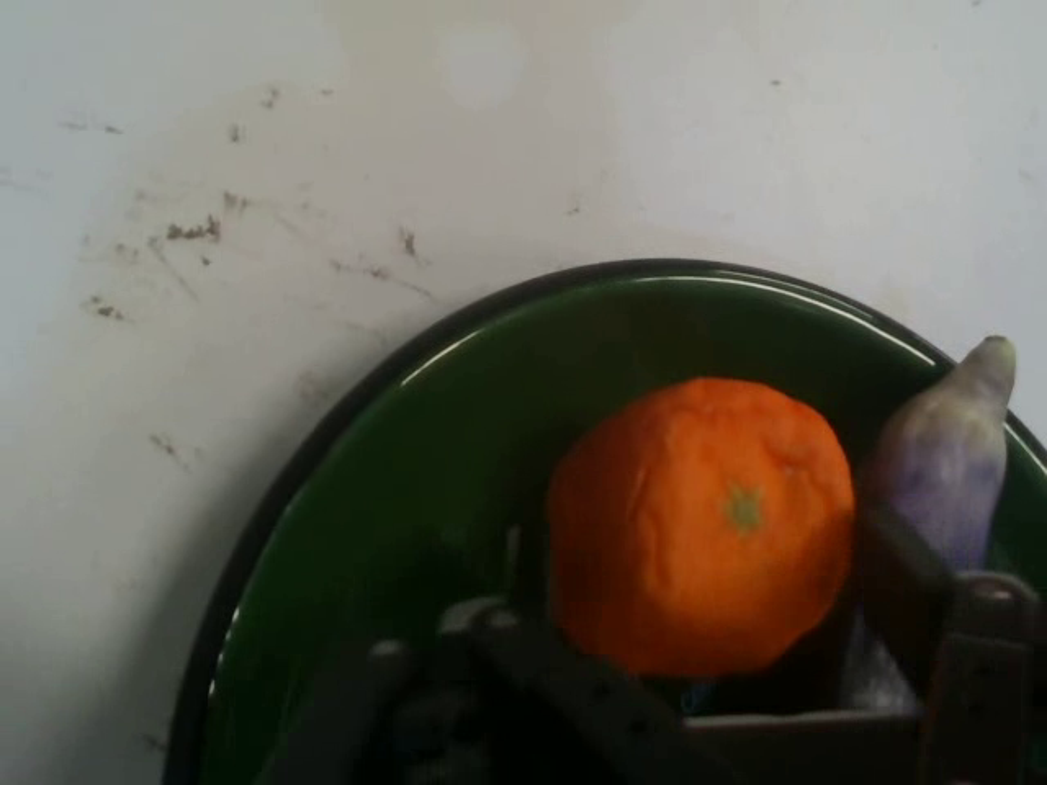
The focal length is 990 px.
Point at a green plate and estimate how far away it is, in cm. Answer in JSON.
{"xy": [409, 489], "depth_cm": 21.1}
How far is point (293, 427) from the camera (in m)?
0.219
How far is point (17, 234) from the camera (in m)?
0.212
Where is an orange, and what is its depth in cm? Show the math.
Pixel: (705, 489)
Endpoints: (700, 378), (700, 677)
Size in pixels = 677 − 378 = 299 px
True size ≈ 6.2 cm
Depth = focal length × true size ÷ size in pixels = 990 × 6.2 ÷ 299 = 20.5 cm
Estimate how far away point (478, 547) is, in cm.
22.2
